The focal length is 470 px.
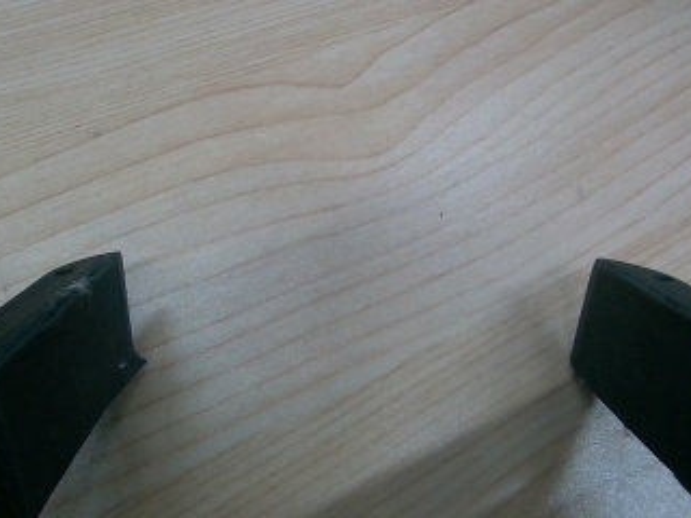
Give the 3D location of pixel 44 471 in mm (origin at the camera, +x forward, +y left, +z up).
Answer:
(61, 41, -29)

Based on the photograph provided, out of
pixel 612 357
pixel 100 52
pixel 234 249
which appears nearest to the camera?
pixel 612 357

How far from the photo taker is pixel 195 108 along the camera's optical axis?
124 millimetres

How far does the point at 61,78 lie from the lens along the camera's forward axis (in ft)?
0.411

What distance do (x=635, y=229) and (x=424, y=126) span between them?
0.185 ft

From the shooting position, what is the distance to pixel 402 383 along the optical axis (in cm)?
9.8

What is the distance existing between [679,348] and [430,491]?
0.048 m

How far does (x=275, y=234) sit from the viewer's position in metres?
0.110

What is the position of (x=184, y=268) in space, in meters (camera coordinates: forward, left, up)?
(0.105, 0.037, -0.002)

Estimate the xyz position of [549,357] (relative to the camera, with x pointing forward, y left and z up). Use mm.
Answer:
(102, -43, -21)

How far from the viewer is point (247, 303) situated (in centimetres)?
10.2

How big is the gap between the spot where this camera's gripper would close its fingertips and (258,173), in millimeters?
37

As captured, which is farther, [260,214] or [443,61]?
[443,61]

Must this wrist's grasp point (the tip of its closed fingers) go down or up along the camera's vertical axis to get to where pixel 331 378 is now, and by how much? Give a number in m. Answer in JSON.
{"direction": "down", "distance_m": 0.017}

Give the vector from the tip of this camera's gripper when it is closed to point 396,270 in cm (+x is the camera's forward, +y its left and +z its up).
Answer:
(-0.6, -1.1, 0.5)

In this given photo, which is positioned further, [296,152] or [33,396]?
[296,152]

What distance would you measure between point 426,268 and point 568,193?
42 mm

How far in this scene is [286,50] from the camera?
135 millimetres

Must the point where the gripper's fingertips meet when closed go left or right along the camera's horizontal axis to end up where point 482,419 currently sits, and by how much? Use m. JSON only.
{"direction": "right", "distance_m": 0.027}

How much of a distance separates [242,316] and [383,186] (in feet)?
0.153

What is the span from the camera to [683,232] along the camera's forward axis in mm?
117

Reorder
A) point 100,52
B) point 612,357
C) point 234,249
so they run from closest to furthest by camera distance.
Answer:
point 612,357 < point 234,249 < point 100,52

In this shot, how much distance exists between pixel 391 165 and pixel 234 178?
0.131 feet

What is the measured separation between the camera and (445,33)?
141 mm

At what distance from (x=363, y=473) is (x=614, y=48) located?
0.448 feet

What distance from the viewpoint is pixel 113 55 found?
130 mm
